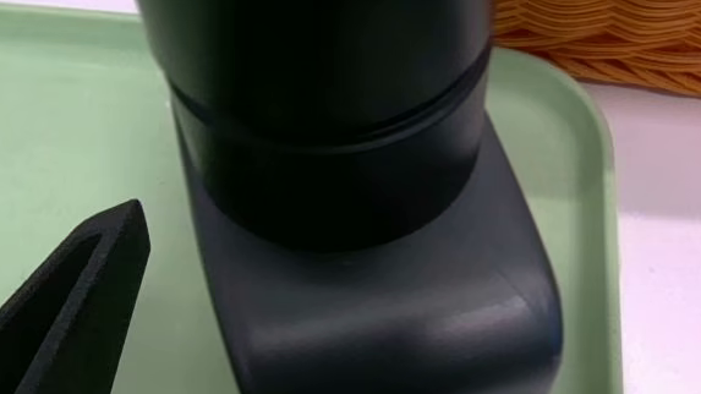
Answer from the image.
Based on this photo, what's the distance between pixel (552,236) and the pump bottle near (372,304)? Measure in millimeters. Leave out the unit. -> 134
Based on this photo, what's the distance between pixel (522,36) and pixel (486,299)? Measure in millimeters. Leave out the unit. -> 156
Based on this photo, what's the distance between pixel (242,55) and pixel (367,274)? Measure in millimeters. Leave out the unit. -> 29
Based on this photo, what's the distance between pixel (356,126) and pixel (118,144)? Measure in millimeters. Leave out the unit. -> 171
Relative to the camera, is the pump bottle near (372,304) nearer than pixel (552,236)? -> yes
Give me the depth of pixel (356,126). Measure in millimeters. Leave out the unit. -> 69
